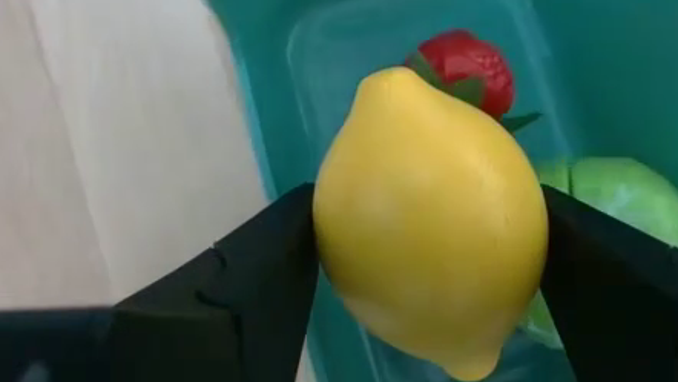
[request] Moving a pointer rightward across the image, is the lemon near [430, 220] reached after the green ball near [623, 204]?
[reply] No
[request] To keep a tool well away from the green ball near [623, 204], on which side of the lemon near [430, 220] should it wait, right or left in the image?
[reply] Left
